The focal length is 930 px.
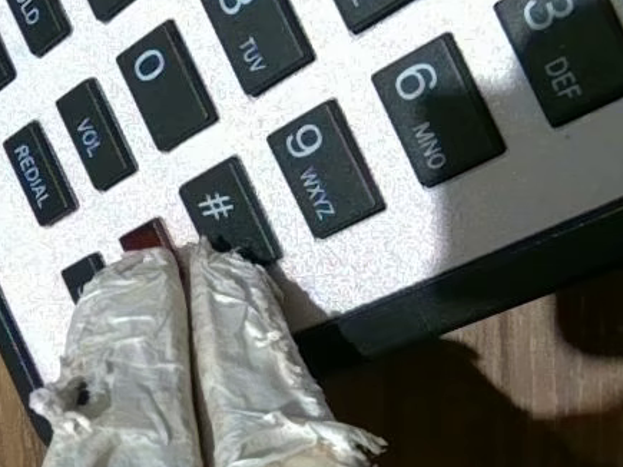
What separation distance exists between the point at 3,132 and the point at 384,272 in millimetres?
62

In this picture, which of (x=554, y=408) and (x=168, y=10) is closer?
(x=168, y=10)

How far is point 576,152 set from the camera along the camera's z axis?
0.11m

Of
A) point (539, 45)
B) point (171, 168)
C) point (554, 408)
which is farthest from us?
point (554, 408)

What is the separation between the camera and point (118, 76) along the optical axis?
129mm

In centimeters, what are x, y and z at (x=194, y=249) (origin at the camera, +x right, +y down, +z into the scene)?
(-1.6, 0.2, 12.4)

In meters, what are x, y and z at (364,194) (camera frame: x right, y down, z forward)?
(0.006, -0.005, 0.118)

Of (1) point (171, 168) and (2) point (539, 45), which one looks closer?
(2) point (539, 45)

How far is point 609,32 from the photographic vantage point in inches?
4.15

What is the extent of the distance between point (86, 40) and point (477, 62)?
53mm

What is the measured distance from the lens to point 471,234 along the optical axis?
0.12m

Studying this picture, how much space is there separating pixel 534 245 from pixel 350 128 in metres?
0.03

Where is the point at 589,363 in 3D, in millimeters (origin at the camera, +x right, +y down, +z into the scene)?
(41, 20, 153)

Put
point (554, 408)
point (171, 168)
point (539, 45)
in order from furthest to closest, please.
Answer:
point (554, 408)
point (171, 168)
point (539, 45)

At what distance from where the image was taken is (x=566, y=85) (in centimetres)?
10.8

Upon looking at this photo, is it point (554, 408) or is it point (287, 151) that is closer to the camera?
point (287, 151)

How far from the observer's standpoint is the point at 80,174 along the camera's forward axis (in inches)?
5.28

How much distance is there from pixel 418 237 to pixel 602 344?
0.05 meters

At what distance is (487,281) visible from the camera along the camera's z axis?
115 mm

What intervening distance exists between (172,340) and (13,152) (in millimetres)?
52

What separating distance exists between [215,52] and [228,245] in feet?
0.08

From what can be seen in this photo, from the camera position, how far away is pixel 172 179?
128 millimetres

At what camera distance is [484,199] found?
11.4 cm
